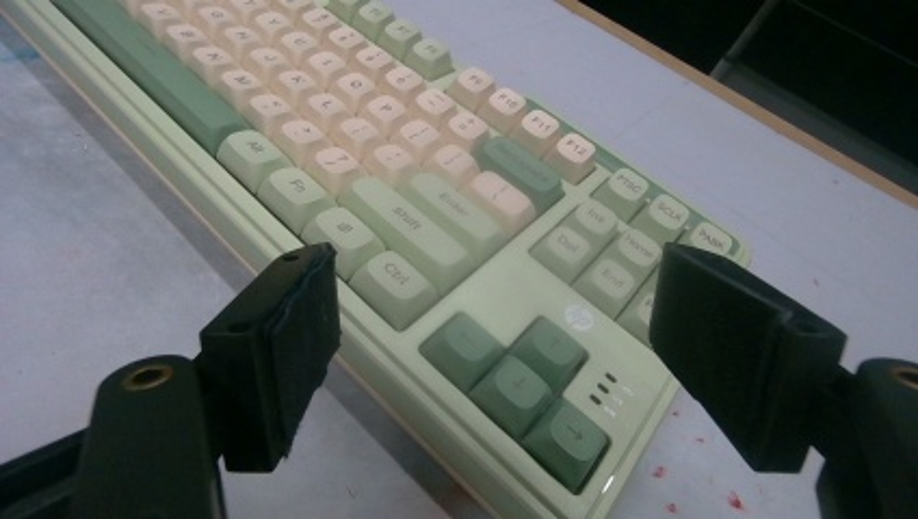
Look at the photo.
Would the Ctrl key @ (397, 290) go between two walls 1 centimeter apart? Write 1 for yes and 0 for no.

0

